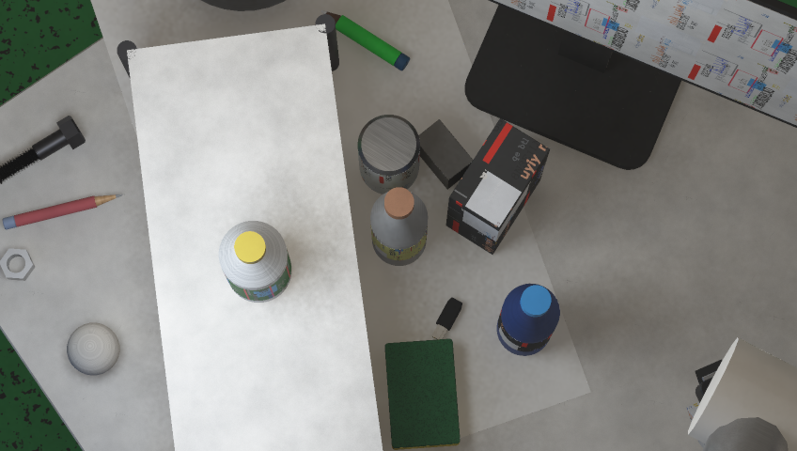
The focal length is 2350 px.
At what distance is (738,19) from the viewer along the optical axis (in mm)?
2181

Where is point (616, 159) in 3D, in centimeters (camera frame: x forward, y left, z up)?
(258.9, -23.9, 7.3)

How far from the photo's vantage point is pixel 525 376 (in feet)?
8.40

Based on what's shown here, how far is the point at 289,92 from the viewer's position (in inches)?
95.95

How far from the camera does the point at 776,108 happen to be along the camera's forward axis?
2.41 meters

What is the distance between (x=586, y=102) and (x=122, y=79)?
1.692 feet

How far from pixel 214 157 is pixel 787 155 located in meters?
0.64

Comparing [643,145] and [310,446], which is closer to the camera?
[310,446]

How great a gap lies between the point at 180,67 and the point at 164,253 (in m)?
0.20

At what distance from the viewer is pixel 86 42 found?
11.020 feet

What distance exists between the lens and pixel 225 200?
2418 millimetres

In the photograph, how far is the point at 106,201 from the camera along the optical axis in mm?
2584

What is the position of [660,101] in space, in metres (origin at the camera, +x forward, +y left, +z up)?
(2.600, -0.289, 0.137)

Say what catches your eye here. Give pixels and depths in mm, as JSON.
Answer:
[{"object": "box", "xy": [496, 186], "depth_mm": 2414}, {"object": "marker", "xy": [56, 210], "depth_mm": 2578}]

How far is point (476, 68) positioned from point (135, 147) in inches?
15.27

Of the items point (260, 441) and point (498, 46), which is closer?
point (260, 441)

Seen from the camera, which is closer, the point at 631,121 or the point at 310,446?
the point at 310,446

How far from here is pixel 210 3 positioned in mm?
2604
